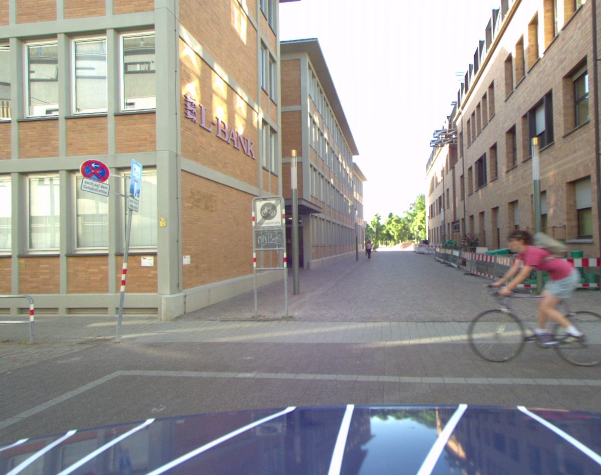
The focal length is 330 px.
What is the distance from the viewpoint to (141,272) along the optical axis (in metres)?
8.16

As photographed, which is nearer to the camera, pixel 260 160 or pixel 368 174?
pixel 260 160

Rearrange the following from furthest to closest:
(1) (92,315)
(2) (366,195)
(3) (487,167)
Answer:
1. (2) (366,195)
2. (3) (487,167)
3. (1) (92,315)

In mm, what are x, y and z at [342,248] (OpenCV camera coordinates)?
(4815, 1215, 35422)

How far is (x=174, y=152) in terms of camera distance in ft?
26.6

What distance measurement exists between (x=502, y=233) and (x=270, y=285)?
13.2 meters

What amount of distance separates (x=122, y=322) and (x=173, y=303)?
1333mm

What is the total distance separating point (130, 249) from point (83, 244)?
1166 millimetres

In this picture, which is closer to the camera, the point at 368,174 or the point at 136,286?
the point at 136,286

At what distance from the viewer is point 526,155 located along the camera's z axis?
46.0 feet

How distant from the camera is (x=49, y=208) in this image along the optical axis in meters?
8.94

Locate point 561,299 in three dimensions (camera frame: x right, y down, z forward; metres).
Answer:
(2.95, 0.70, 3.34)

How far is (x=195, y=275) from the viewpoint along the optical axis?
902 centimetres

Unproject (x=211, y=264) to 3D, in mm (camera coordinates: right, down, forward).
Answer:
(-2371, 749, 9746)

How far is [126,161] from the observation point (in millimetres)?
8204

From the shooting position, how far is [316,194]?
75.0 ft

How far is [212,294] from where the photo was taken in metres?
9.28

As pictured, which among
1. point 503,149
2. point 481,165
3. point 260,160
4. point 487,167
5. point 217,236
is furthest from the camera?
point 481,165

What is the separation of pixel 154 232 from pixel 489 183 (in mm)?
19143

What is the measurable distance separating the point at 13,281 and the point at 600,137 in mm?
15647

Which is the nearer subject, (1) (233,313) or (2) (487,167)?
(1) (233,313)

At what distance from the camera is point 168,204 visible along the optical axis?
7.94 m

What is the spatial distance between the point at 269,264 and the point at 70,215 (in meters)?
6.97
